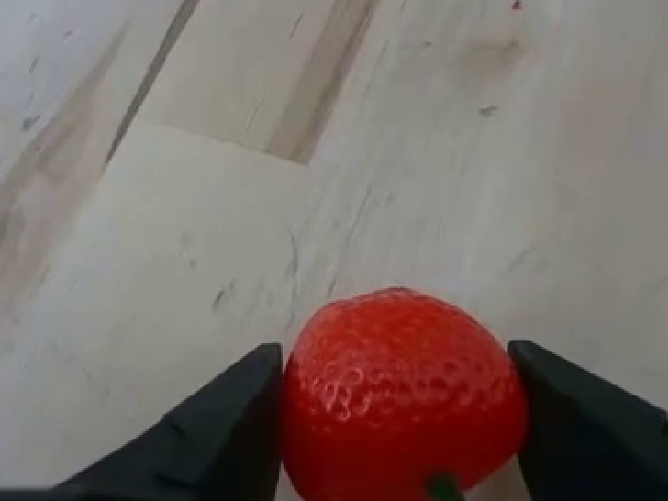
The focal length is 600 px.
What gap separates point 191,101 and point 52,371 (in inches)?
2.63

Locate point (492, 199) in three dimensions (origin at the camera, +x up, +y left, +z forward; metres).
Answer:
(0.011, -0.034, 0.127)

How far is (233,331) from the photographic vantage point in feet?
0.395

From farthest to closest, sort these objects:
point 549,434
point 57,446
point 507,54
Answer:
point 507,54, point 57,446, point 549,434

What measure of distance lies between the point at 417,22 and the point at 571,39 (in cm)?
3.7

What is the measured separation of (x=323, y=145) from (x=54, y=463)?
0.278 ft

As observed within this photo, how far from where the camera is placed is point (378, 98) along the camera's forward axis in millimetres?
138

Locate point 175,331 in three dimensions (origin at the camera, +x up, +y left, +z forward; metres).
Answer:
(-0.016, 0.032, 0.121)

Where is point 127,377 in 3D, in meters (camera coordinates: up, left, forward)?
(-0.025, 0.041, 0.118)

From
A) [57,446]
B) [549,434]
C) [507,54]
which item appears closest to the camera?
[549,434]

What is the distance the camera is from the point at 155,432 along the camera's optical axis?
0.070 metres

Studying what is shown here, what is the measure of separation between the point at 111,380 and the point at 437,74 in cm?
9.8

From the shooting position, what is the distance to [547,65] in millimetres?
139

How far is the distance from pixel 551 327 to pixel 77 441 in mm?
95

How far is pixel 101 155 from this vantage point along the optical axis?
5.38 inches

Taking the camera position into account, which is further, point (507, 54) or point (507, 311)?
point (507, 54)

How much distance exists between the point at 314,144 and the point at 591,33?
0.072m

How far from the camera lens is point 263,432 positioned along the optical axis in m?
0.081

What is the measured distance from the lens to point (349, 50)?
14.3cm

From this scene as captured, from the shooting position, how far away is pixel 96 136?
0.139 m

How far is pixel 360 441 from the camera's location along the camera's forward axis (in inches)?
3.30

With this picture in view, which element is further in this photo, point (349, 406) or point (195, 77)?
point (195, 77)
